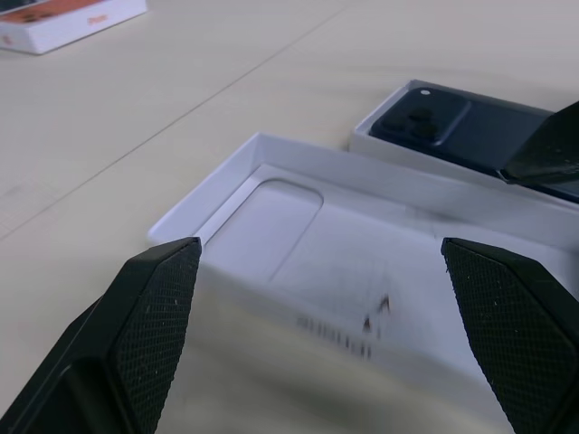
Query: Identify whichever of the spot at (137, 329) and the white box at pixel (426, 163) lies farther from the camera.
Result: the white box at pixel (426, 163)
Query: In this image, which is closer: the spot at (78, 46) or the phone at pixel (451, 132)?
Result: the phone at pixel (451, 132)
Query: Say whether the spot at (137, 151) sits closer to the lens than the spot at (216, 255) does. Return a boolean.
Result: false
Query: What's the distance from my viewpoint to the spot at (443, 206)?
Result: approx. 186 millimeters
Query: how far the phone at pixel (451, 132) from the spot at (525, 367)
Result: approx. 172 millimeters
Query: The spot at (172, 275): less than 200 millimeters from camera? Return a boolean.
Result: true
